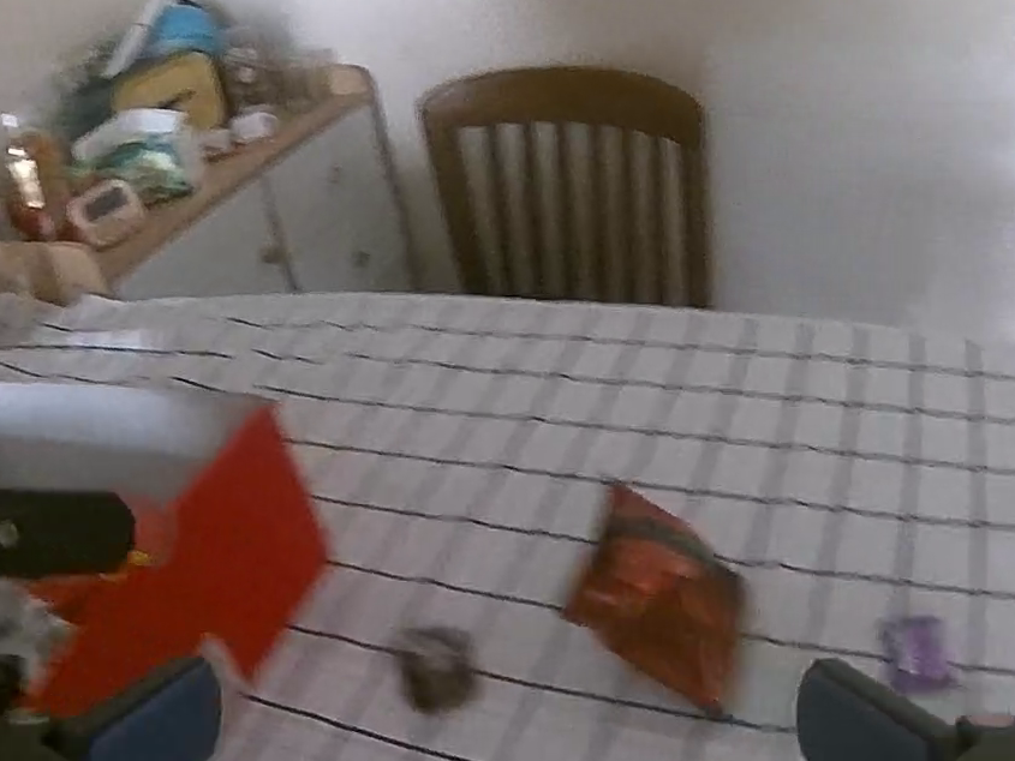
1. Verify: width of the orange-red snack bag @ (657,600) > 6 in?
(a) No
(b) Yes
(a) No
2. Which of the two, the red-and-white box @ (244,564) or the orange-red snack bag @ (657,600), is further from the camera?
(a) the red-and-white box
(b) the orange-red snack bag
(a) the red-and-white box
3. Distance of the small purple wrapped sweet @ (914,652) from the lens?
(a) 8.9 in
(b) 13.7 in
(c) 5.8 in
(b) 13.7 in
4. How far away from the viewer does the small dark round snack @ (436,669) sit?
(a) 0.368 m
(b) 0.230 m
(a) 0.368 m
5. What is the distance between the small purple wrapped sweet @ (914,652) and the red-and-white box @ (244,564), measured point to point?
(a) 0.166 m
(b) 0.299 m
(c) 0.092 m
(b) 0.299 m
